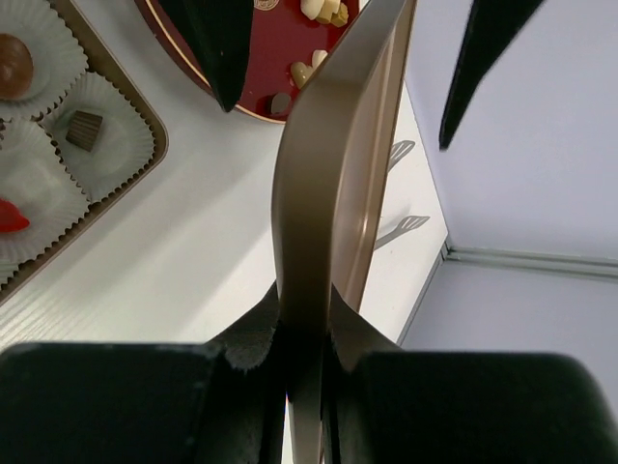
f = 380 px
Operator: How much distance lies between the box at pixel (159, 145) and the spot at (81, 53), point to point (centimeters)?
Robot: About 6.8cm.
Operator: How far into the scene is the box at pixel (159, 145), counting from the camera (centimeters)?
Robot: About 25.7cm.
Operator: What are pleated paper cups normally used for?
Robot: They are normally used to hold individual sweets or small baked treats.
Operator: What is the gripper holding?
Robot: The gripper is holding a brown, shallow tray-like object by its edge.
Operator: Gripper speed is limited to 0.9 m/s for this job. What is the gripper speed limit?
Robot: The gripper speed limit is 0.9 m/s.
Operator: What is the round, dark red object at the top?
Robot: It is a plate with small food-like pieces on it.
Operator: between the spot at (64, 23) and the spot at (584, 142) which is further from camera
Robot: The spot at (584, 142).
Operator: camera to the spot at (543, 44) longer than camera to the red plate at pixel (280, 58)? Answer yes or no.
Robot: Yes.
